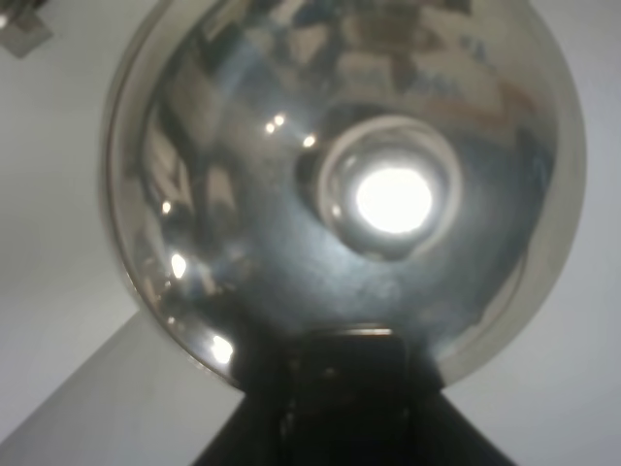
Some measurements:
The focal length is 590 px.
From the lens, the surface at (59,283) is about 12.0 inches away.
The surface at (175,448) has a depth from the camera of 13.3 inches.
The estimated depth of the surface at (26,119) from the camera is 9.0 inches.
From the look of it, the surface at (110,417) is 14.1 inches from the camera.
Of the surface at (60,44) and the surface at (54,154), the lower depth value goes to the surface at (60,44).
The distance between the lens and the surface at (136,386) is 14.1 inches.
